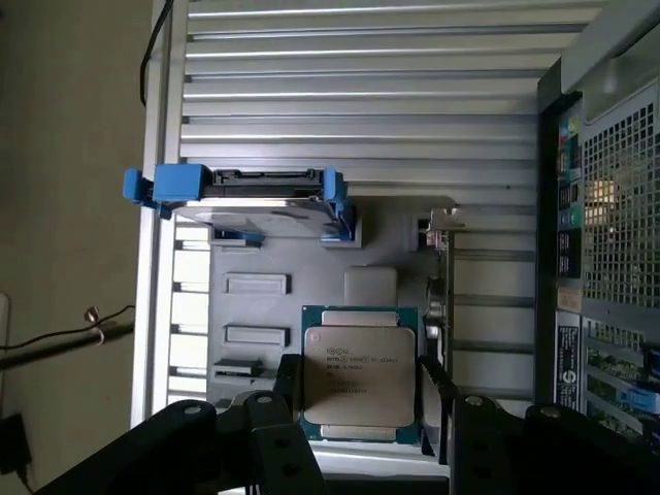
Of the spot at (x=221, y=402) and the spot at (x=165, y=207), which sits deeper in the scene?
The spot at (x=221, y=402).
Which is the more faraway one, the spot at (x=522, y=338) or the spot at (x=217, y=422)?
The spot at (x=522, y=338).
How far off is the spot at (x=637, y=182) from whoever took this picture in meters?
0.223 m.
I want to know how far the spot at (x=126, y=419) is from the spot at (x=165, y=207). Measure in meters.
1.270 m.
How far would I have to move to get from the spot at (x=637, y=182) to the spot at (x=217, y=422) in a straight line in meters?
0.248 m.
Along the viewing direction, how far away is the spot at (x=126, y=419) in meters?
1.252 m.
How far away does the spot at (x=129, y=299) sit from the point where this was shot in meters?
1.251 m.
